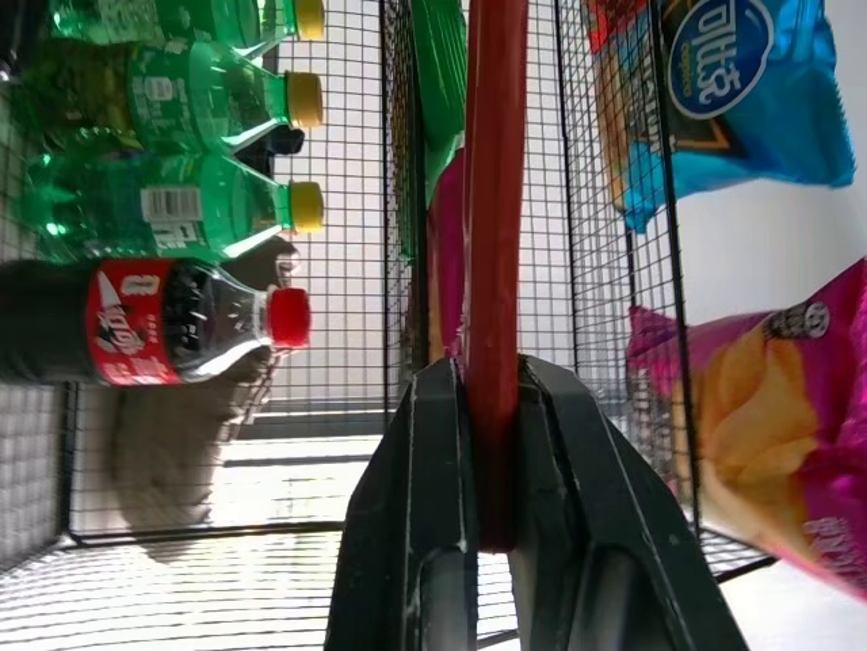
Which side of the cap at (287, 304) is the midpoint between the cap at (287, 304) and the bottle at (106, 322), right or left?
Left.
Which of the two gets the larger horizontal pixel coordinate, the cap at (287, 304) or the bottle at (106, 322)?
The cap.
